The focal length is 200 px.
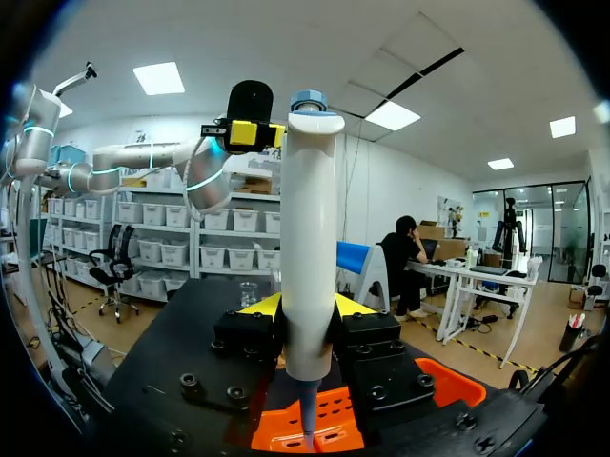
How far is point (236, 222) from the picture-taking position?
6.780 ft

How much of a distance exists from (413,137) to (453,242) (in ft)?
6.29

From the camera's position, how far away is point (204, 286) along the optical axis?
0.81 m

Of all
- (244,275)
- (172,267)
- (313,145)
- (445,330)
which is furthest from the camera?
(244,275)

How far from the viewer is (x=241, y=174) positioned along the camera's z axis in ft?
7.17

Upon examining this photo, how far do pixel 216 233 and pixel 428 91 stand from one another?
2.88 meters

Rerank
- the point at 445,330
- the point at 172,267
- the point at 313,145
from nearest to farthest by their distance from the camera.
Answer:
the point at 313,145, the point at 445,330, the point at 172,267

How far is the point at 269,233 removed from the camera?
7.206 feet

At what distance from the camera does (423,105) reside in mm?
1929

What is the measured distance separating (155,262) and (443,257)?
4.02 metres

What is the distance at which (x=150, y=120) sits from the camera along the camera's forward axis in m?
2.08

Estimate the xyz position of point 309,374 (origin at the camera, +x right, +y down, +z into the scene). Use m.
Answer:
(0.000, 0.085, 0.088)

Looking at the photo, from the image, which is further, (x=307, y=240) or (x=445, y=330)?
(x=445, y=330)

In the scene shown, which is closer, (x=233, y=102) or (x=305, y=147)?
(x=305, y=147)

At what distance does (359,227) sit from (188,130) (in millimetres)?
3029

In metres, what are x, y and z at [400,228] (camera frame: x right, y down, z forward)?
(0.965, 0.073, 1.965)

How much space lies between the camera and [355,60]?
1.42 meters

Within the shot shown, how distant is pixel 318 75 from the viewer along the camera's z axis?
1.73m

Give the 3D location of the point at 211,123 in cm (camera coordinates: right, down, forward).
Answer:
(-142.1, -143.4, 241.9)

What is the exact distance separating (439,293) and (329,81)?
141.64 inches

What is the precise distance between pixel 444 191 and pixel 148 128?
5.99 m

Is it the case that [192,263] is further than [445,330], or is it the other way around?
[192,263]

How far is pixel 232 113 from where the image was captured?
0.25m
